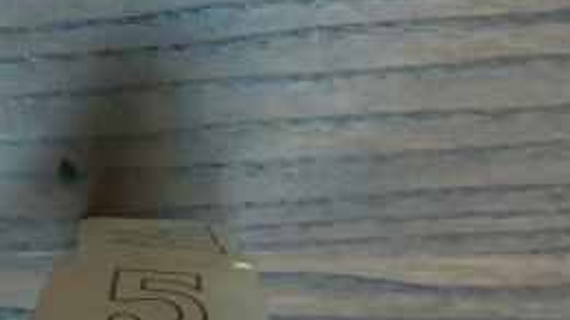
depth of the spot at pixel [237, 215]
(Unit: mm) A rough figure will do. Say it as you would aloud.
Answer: One hundred fifty-one millimetres
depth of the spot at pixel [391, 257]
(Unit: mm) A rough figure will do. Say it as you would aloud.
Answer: One hundred sixty millimetres
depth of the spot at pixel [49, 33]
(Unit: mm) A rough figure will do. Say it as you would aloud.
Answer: One hundred thirty-six millimetres
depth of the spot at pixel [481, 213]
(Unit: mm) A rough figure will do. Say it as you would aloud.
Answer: One hundred sixty-four millimetres
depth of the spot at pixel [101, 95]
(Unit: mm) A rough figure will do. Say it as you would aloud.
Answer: One hundred forty millimetres
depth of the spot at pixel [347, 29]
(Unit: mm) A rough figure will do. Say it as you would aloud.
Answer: One hundred fifty-one millimetres
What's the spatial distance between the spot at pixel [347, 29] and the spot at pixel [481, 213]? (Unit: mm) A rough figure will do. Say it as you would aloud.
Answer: Forty-nine millimetres
